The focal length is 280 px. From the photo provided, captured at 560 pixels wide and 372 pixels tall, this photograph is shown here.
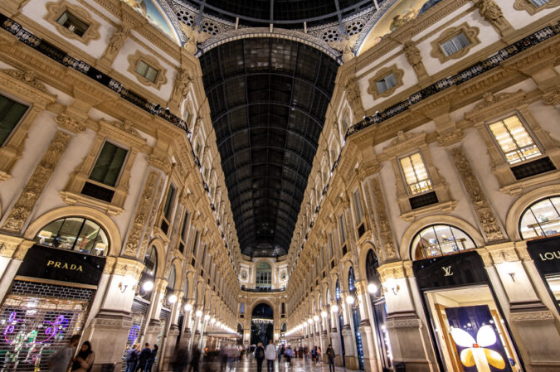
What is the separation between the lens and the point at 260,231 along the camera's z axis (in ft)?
182

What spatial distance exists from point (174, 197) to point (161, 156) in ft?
9.98

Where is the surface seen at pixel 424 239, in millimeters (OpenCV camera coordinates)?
(5720, 2026, 11462)

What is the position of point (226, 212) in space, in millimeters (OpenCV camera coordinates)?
(-6562, 2951, 33824)

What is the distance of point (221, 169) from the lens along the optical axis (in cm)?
2996

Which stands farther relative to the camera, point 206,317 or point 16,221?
point 206,317

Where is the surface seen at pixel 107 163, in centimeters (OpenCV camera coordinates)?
(-752, -105, 1182)

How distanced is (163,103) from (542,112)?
1698 centimetres

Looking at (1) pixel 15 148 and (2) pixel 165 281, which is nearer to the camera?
(1) pixel 15 148

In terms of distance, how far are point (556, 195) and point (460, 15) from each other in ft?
33.4

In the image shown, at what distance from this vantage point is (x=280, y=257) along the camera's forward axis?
5464 centimetres

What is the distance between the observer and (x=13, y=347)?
852cm

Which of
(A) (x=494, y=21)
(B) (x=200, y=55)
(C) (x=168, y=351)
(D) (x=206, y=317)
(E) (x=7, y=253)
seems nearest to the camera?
(E) (x=7, y=253)

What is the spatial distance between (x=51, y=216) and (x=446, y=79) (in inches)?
673

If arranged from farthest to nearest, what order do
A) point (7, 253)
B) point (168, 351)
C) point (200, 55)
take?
point (200, 55) → point (168, 351) → point (7, 253)

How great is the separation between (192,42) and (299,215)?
880 inches

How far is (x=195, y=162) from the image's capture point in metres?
17.6

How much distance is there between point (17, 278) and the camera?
8.78m

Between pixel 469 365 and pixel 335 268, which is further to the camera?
pixel 335 268

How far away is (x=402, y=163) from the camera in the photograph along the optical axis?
42.9ft

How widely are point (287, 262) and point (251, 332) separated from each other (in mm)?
14700

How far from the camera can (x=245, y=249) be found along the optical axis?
56960 mm

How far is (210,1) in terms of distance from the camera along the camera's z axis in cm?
2064
